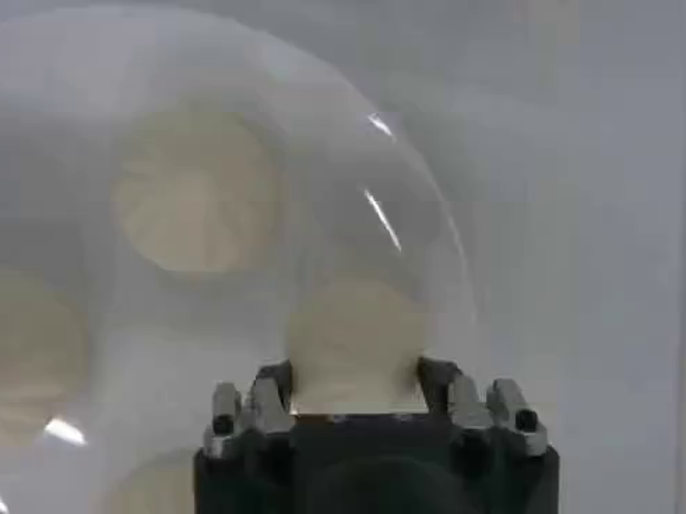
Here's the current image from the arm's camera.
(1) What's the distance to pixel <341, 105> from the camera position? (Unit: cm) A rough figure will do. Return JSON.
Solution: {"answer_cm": 24}
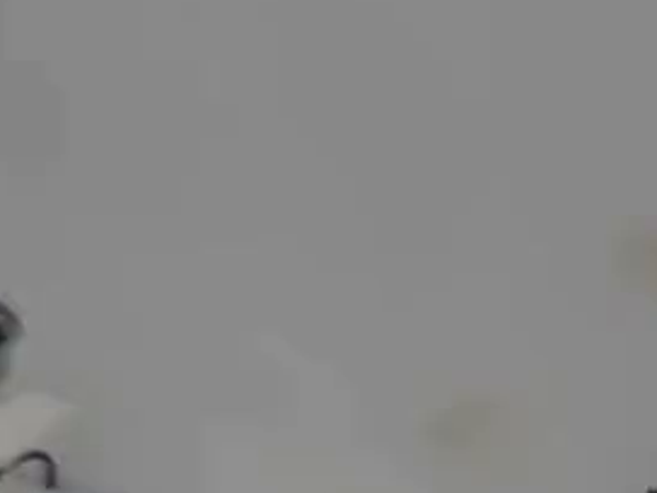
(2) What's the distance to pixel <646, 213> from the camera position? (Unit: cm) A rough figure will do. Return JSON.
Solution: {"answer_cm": 62}
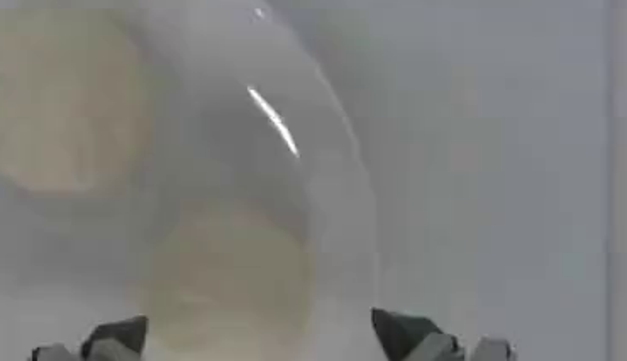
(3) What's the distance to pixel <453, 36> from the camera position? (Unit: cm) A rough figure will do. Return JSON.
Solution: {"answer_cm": 33}
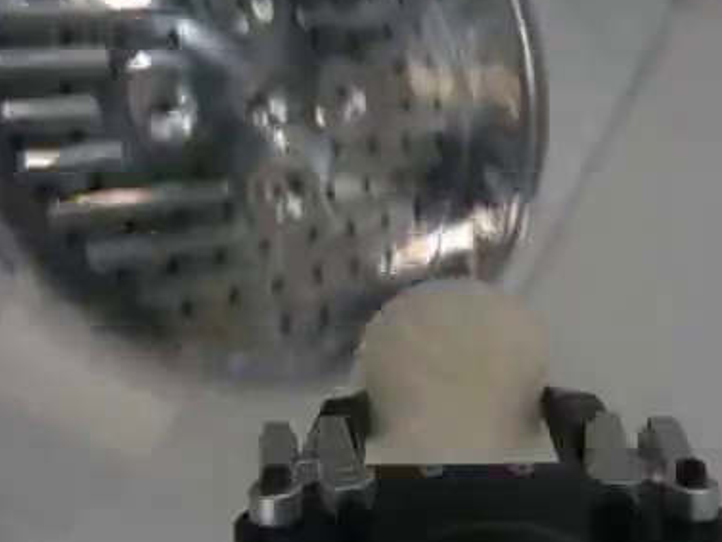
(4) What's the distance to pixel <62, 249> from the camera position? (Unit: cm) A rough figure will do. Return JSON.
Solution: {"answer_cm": 30}
